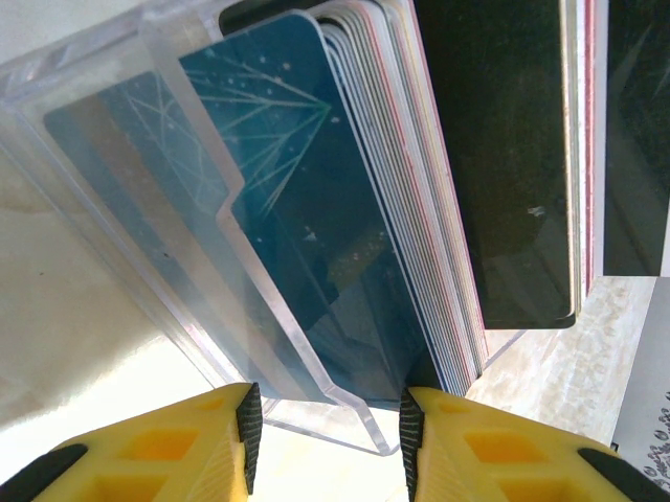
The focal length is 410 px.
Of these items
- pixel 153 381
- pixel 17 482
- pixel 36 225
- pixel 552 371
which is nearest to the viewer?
pixel 17 482

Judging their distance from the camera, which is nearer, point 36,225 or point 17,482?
point 17,482

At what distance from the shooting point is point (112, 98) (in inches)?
3.24

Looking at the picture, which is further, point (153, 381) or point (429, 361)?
point (153, 381)

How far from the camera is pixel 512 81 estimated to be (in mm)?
63

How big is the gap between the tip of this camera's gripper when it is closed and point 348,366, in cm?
1.1

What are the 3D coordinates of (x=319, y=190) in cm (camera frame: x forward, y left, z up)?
(6.5, 0.1, 1.0)

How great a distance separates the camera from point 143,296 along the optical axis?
0.098 m

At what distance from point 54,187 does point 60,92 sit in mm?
18

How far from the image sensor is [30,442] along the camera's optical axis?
3.52 inches

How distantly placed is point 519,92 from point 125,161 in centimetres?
7.4

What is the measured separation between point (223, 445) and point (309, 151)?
0.156ft

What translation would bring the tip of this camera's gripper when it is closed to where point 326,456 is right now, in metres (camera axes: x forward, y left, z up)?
(0.065, 0.002, -0.044)

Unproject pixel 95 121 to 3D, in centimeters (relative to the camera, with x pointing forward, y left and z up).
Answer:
(8.2, 4.7, 2.7)

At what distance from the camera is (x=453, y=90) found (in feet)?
0.218

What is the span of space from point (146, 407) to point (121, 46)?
0.085 metres

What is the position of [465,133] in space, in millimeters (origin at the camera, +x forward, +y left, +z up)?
(70, -24, 21)

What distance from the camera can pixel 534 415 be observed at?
0.314 meters

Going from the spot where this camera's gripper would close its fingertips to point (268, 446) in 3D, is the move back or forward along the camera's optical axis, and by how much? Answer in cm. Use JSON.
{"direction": "forward", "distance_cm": 4.3}

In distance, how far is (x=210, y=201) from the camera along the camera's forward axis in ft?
0.248

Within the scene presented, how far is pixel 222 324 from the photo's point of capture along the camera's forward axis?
4.12 inches

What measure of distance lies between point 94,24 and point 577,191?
0.317 ft

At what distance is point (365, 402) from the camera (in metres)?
0.097

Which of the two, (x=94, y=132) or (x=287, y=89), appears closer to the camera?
(x=287, y=89)

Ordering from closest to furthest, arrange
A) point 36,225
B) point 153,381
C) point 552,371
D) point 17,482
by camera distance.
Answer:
1. point 17,482
2. point 36,225
3. point 153,381
4. point 552,371

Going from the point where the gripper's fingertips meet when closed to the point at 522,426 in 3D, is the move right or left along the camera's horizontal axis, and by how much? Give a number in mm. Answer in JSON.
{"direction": "right", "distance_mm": 32}

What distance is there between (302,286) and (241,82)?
0.126 ft
